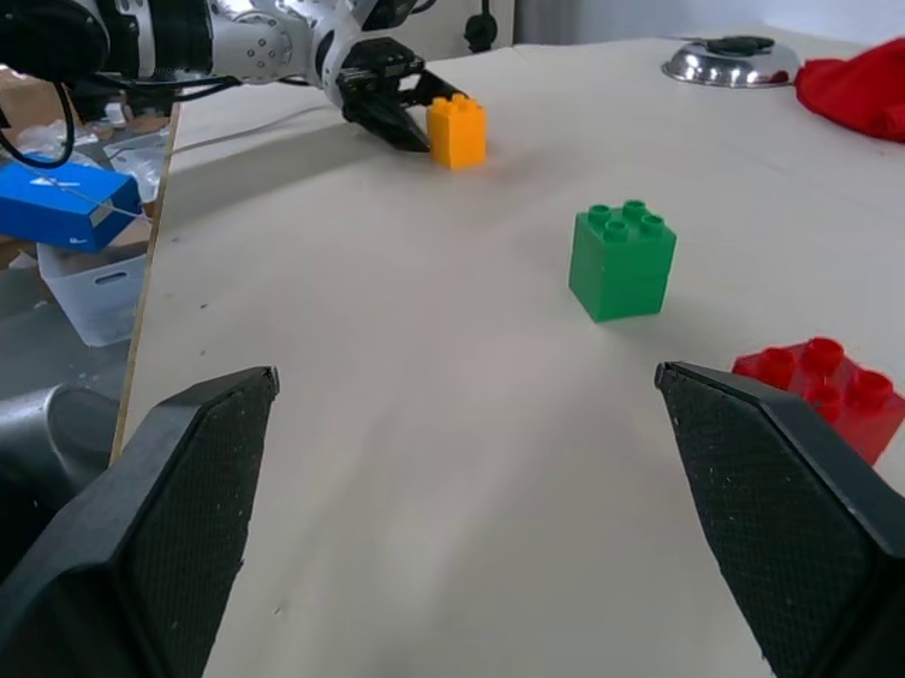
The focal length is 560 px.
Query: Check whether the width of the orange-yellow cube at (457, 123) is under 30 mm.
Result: No.
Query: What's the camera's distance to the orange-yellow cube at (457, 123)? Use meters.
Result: The camera is 0.383 m from the orange-yellow cube at (457, 123).
